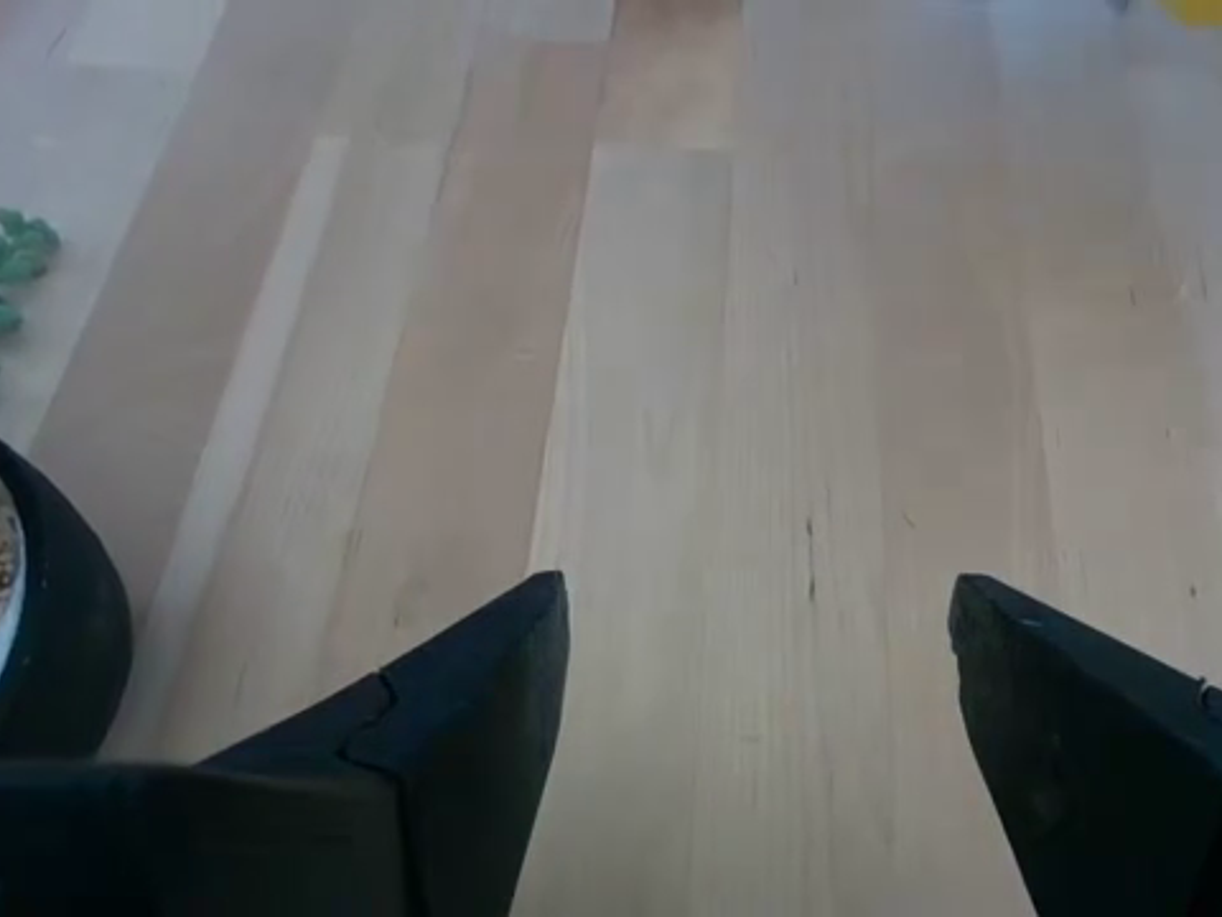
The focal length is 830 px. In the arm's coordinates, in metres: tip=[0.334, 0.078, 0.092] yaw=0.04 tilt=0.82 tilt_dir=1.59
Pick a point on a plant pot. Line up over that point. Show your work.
Plant pot: pixel (39, 625)
Spot straight below the gripper: (720, 735)
Offset right in the picture ≈ -0.131 m
Offset up in the picture ≈ 0.010 m
Picture right, in the arm's axes = (cos(yaw), sin(yaw)) = (cos(0.04), sin(0.04)) = (0.999, 0.040)
Picture up, in the arm's axes = (-sin(yaw), cos(yaw)) = (-0.040, 0.999)
Move = offset right * picture right + offset up * picture up = -0.131 * (0.999, 0.040) + 0.010 * (-0.040, 0.999) = (-0.131, 0.005) m
Target = tip + move = (0.334, 0.078) + (-0.131, 0.005) = (0.203, 0.083) m
Distance to move = sqrt((-0.131)^2 + 0.005^2) = 0.131 m
Lined up to begin with (within 0.02 m)? 0.131 >= 0.02, so no
